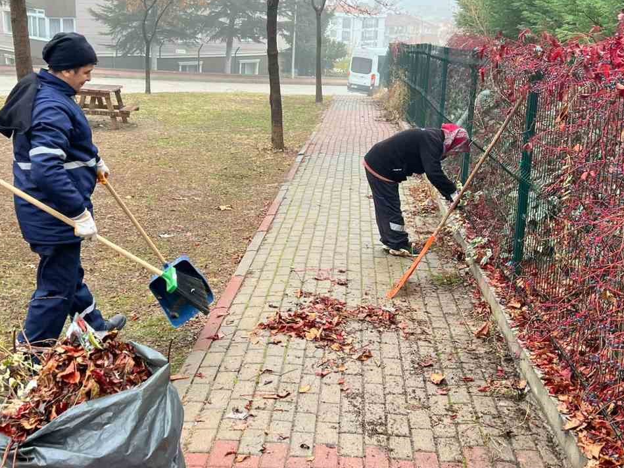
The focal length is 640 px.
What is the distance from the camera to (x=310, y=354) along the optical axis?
14.2 ft

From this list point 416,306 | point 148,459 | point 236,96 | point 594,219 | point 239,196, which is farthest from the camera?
point 236,96

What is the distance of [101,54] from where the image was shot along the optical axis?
4678 centimetres

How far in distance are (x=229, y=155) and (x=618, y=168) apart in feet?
30.2

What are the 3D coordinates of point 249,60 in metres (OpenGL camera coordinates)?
(-5.52, 15.43, -55.68)

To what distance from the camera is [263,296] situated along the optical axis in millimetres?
5282

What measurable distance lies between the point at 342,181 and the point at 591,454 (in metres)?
7.25

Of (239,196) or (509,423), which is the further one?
(239,196)

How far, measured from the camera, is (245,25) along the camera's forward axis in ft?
147

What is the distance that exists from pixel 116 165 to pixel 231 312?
6038 mm

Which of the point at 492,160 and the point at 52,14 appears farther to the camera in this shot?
the point at 52,14

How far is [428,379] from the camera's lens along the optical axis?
4051 millimetres

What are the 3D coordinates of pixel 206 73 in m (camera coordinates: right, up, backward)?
(-7.27, 11.11, -43.65)

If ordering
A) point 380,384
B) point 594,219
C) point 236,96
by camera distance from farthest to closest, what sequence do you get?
point 236,96
point 380,384
point 594,219

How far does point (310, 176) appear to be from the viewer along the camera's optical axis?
33.7 feet

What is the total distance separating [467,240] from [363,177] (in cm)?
416

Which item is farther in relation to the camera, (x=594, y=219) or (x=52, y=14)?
(x=52, y=14)

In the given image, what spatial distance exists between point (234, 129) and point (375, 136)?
135 inches

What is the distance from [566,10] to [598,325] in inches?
194

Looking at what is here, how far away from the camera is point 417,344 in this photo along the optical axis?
14.9ft

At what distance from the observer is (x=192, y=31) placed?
1711 inches

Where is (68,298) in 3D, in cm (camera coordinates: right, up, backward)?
(-143, -37, -382)

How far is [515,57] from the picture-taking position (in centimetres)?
530
